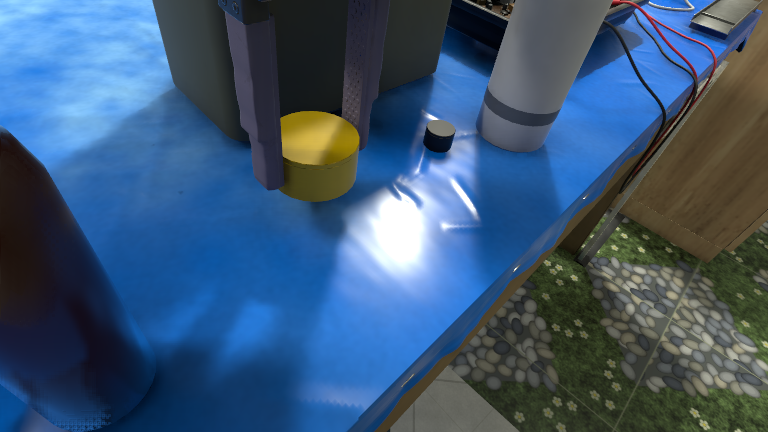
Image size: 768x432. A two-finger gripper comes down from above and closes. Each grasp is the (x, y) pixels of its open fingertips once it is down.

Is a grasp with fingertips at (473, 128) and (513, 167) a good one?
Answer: No

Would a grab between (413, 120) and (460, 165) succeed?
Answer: Yes

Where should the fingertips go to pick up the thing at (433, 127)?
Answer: [[424, 119], [447, 165]]

